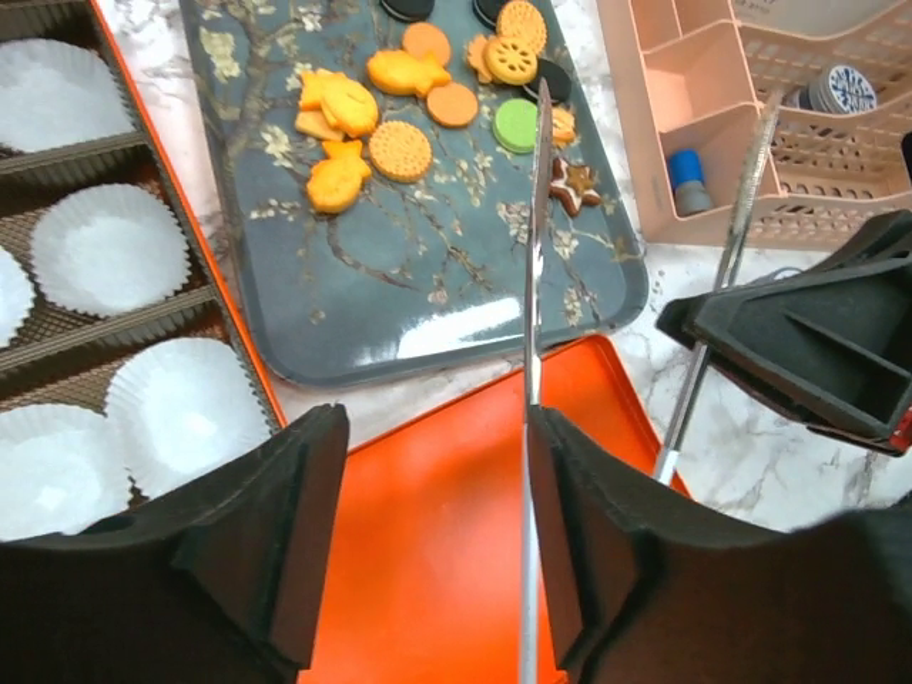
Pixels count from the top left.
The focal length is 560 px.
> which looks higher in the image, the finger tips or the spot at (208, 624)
The finger tips
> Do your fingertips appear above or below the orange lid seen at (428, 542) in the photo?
Above
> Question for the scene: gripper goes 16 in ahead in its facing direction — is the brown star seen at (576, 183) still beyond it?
Nope
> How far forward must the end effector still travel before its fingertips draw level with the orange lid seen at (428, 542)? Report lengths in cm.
Approximately 5 cm
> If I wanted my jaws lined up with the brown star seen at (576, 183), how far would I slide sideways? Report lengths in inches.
4 in right
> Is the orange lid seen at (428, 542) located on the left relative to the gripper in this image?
Yep
